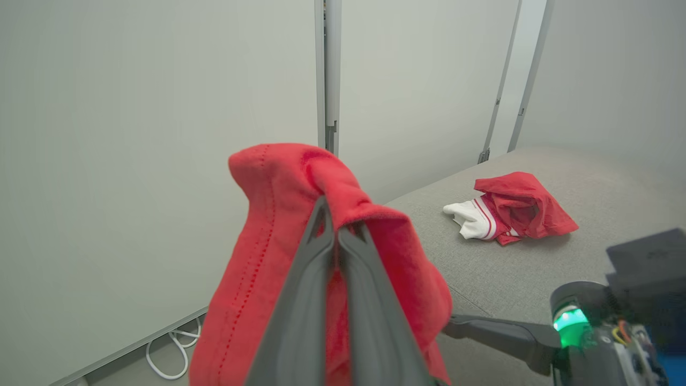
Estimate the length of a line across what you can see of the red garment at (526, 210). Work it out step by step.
Actual size ~ 12.2 cm
Edges: (519, 171), (532, 237)
Size in pixels = sqrt((532 - 519)**2 + (237 - 171)**2) = 67 px
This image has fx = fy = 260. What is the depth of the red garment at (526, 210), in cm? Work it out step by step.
Distance from the camera = focal length * actual size / size in pixels = 260 * 12.2 / 67 = 47.3 cm
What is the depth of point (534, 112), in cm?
119.7
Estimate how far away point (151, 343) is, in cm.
66.1
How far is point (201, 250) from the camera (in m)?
0.622
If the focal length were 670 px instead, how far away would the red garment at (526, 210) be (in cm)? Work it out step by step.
Distance from the camera = focal length * actual size / size in pixels = 670 * 12.2 / 67 = 122.0 cm
